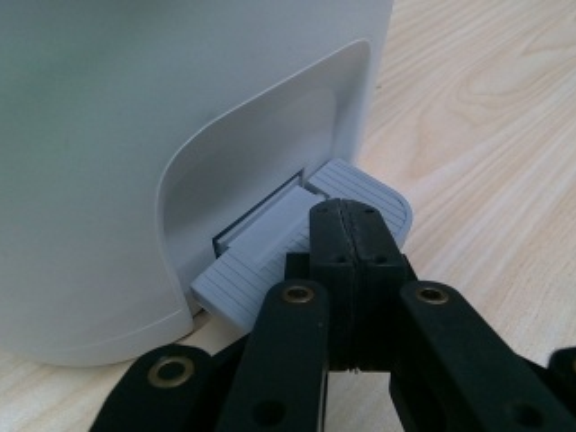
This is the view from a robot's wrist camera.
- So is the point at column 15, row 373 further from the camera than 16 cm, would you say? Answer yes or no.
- No
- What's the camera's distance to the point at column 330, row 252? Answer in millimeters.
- Depth: 81 mm.
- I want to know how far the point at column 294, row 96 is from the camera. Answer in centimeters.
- About 9.4 cm.
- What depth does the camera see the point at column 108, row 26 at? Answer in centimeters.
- Somewhere near 5.4 cm.
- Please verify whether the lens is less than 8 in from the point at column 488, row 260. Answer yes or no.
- Yes
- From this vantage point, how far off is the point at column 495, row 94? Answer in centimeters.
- That's 23.7 cm.
